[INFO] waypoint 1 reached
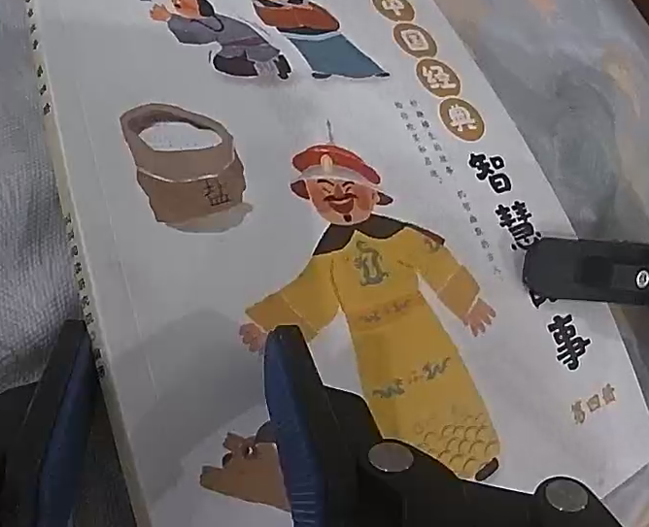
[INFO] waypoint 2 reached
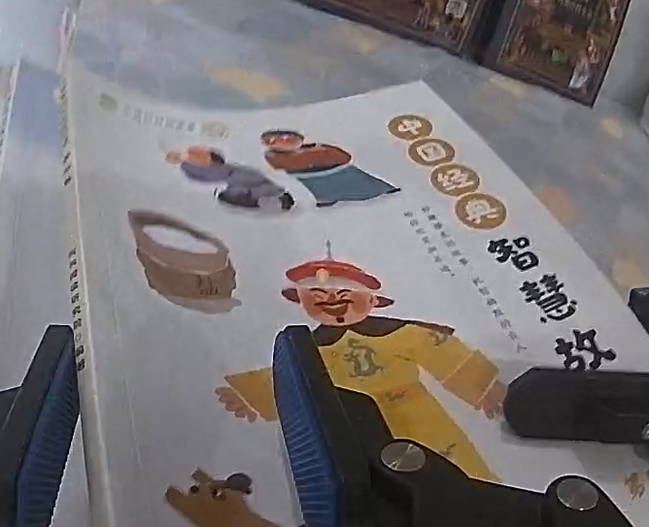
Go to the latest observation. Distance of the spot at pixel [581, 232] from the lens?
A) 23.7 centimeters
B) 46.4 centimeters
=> B
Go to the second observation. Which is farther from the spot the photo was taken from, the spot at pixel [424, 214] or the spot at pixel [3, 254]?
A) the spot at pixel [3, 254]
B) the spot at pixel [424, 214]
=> B
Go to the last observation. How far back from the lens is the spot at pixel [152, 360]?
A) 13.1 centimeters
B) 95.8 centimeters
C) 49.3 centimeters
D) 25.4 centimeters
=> A
